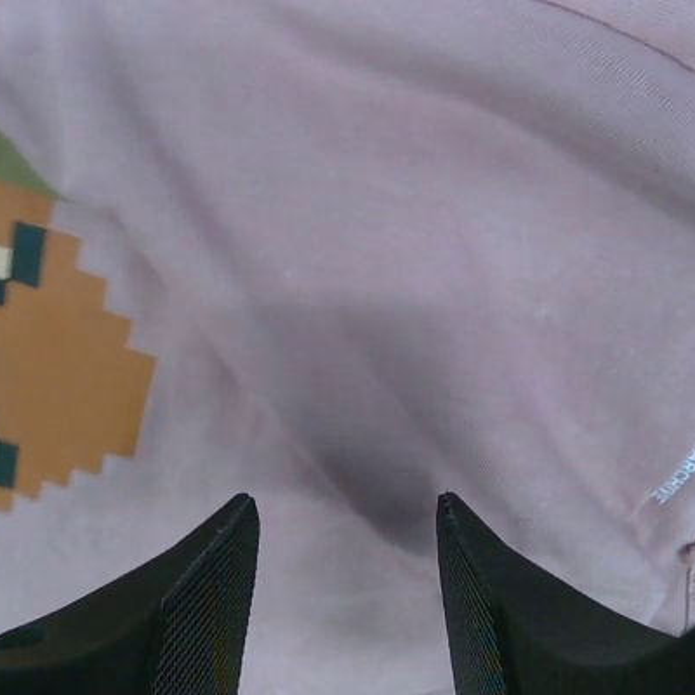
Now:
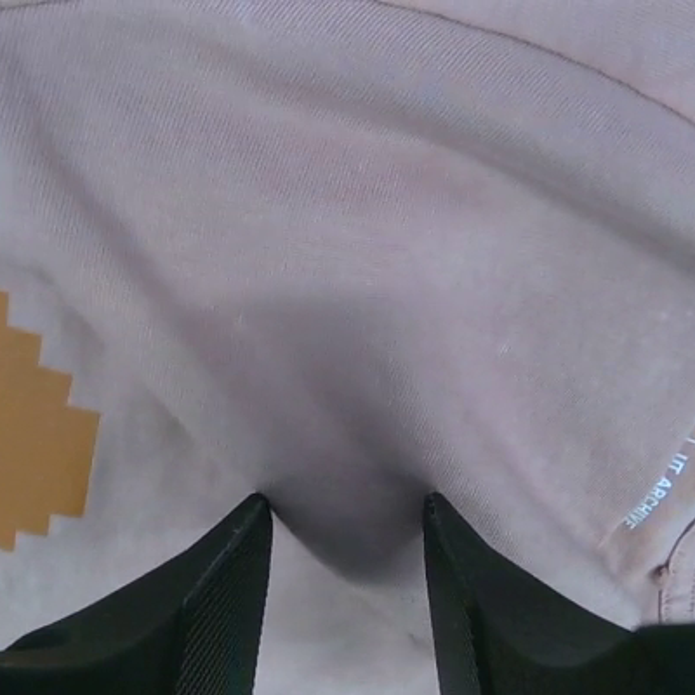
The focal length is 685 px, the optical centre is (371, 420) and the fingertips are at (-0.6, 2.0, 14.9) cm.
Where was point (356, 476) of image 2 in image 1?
[392, 432]
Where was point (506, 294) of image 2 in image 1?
[546, 259]
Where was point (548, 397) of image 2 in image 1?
[583, 362]
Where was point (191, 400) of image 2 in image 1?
[244, 350]
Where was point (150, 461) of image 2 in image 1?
[200, 407]
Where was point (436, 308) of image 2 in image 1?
[478, 270]
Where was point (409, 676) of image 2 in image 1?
[437, 637]
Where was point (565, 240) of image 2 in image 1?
[604, 207]
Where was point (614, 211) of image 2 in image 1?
[653, 178]
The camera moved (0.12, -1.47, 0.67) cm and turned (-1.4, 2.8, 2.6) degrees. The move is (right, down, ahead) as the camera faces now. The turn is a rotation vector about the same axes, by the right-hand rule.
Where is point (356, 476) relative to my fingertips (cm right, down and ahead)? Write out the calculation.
Same point in image 1: (392, 432)
Lens distortion: small
Corrected for the turn = (392, 432) rotated by (1.4, -2.8, -2.6) degrees = (359, 415)
Parallax in y = 415 - 476 = -61 px
Pixels from centre = 415 - 420 = -5 px
Depth = (focal length * move down - pixels from centre * move ahead) / parallax = (685 * (-1.47) - (-5) * 0.67) / (-61) = (-1006.95 - (-3.35)) / (-61) = -1003.6 / (-61) = 16.5 cm
Right of the camera = (x - centre x) * depth / focal length = (356 - 371) * 16.5 / 685 = -0.4 cm
Down from the camera = (y - centre y) * depth / focal length = (476 - 420) * 16.5 / 685 = 1.3 cm
Offset = (right, down, depth) - fingertips = (-0.4, 1.3, 16.5) - (-0.6, 2.0, 14.9) = (0.2, -0.7, 1.6) cm
Is that point where the fingertips would close? no
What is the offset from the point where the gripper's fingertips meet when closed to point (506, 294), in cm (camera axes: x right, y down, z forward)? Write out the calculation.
Same point in image 1: (546, 259)
Lens distortion: small
Corrected for the turn = (546, 259) rotated by (1.4, -2.8, -2.6) degrees = (504, 236)
Parallax in y = 236 - 294 = -58 px
Pixels from centre = 236 - 420 = -184 px
Depth = (focal length * move down - pixels from centre * move ahead) / parallax = (685 * (-1.47) - (-184) * 0.67) / (-58) = (-1006.95 - (-123.28)) / (-58) = -883.67 / (-58) = 15.2 cm
Right of the camera = (x - centre x) * depth / focal length = (506 - 371) * 15.2 / 685 = 3.0 cm
Down from the camera = (y - centre y) * depth / focal length = (294 - 420) * 15.2 / 685 = -2.8 cm
Offset = (right, down, depth) - fingertips = (3.0, -2.8, 15.2) - (-0.6, 2.0, 14.9) = (3.6, -4.8, 0.3) cm
Is that point where the fingertips would close? no
